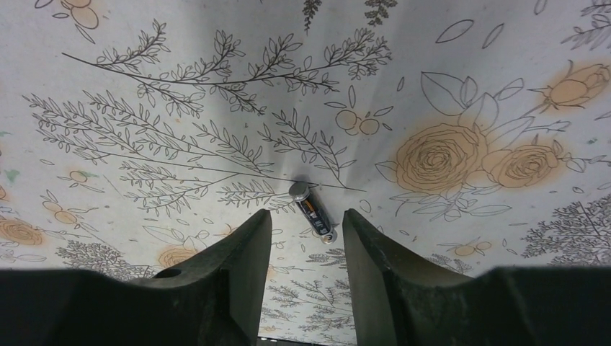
Check whether point 451,210 lies at a greater depth than point 67,23.
yes
Check whether point 578,246 lies at a greater depth than point 230,91.
yes
Check whether point 176,205 lies at a greater depth than point 567,158.
yes
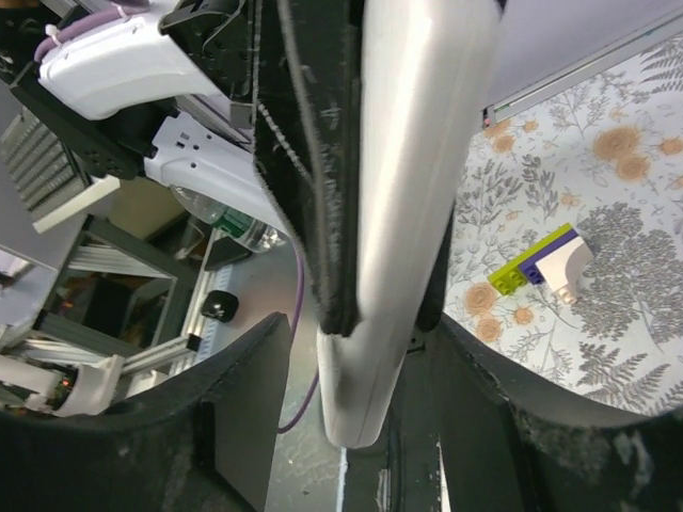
Check whether point 310,256 lies at a greater depth than point 96,282.
no
Check whether point 553,34 lies at a greater depth than point 583,114.
yes
Check whether point 130,134 lies at a greater depth than point 422,171.
yes
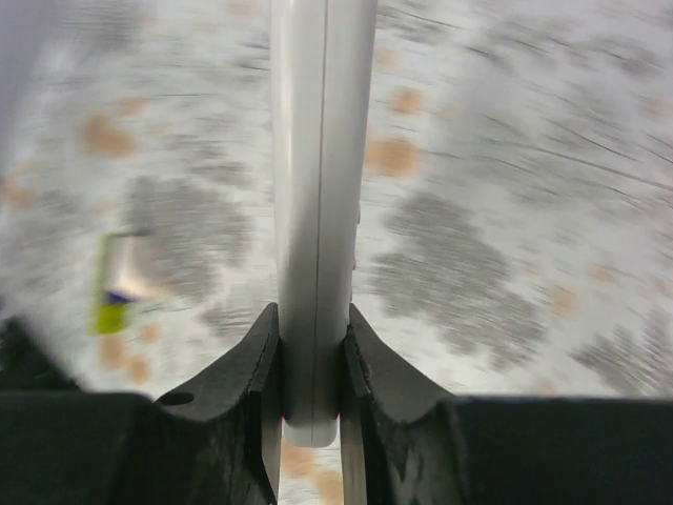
Check whether point 512,298 lies at a greater depth than point 243,48.
no
Check whether point 66,194 lies at a greater depth than point 464,349.
yes
Check whether point 405,139 lies at a greater depth than point 176,369.
no
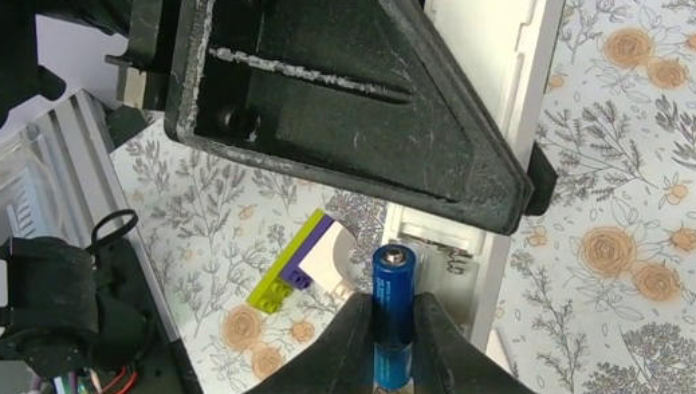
Check whether point 297,318 lies at a greater depth than point 59,306.
yes
Check whether point 370,140 lies at a greater depth than point 54,122.
no
Check whether point 213,47 lies at a greater depth than point 519,286.
no
